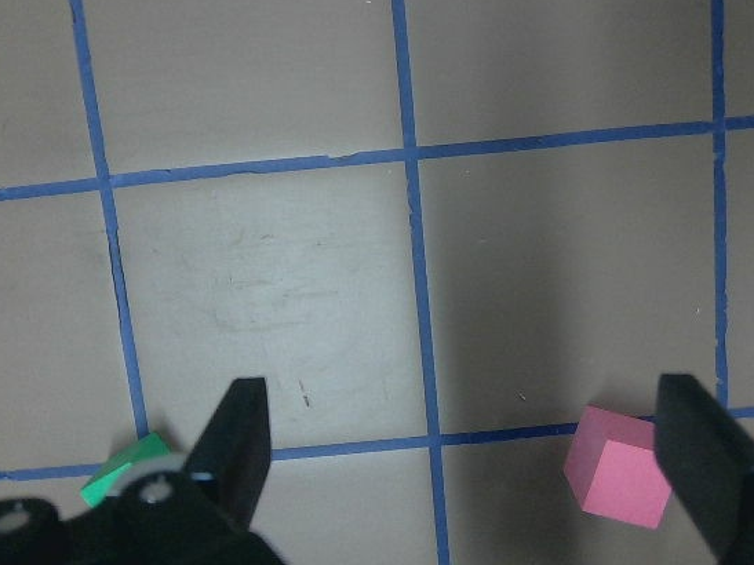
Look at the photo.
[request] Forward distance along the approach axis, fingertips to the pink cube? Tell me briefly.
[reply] 292 millimeters or so.
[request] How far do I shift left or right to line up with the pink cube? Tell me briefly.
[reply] 134 millimeters right, roughly.
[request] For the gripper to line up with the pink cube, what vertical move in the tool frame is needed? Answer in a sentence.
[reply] That's 212 millimeters down, gripper frame.
